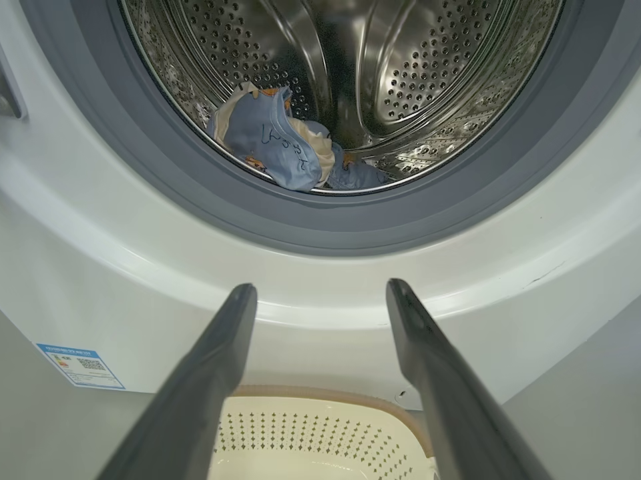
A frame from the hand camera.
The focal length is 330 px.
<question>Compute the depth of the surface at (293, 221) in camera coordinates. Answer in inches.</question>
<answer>The depth is 9.6 inches.</answer>
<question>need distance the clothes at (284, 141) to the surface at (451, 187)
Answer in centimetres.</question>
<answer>About 14.3 centimetres.</answer>
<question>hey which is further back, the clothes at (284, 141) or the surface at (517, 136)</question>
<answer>The clothes at (284, 141), by depth.</answer>
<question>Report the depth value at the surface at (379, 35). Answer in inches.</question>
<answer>The depth is 17.0 inches.</answer>
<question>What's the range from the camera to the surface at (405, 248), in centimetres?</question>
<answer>Around 25.1 centimetres.</answer>
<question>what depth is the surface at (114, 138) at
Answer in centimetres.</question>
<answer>Depth: 18.9 centimetres.</answer>
